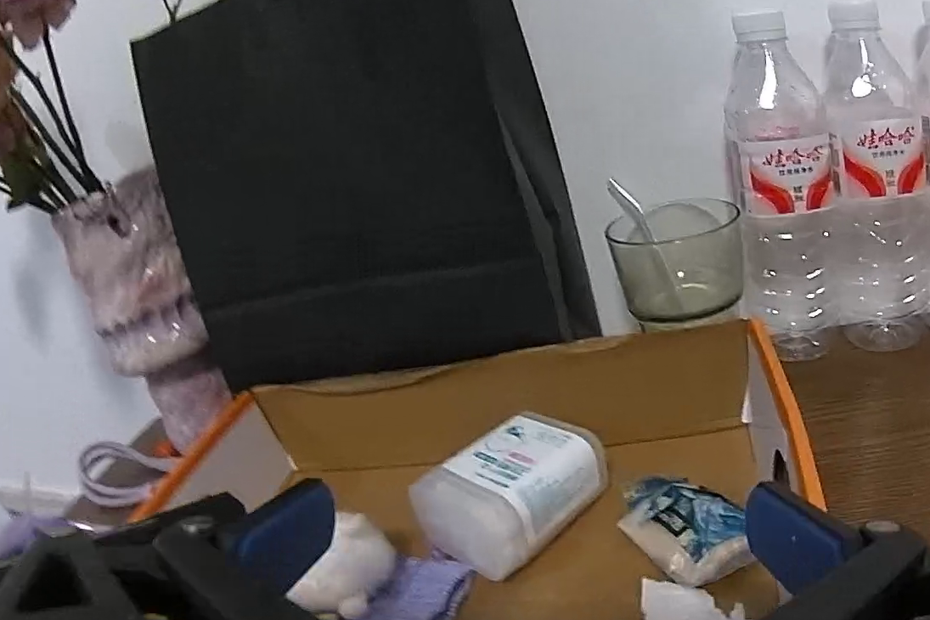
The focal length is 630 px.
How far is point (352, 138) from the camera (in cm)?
32.8
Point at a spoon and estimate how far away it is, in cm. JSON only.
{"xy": [632, 208], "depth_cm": 42.3}
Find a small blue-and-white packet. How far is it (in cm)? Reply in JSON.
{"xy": [689, 527], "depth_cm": 27.0}
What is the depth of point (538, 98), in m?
0.389
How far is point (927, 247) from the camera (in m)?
0.350
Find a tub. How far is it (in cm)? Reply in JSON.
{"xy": [510, 493], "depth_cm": 28.4}
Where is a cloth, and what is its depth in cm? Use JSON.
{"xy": [417, 600], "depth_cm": 27.7}
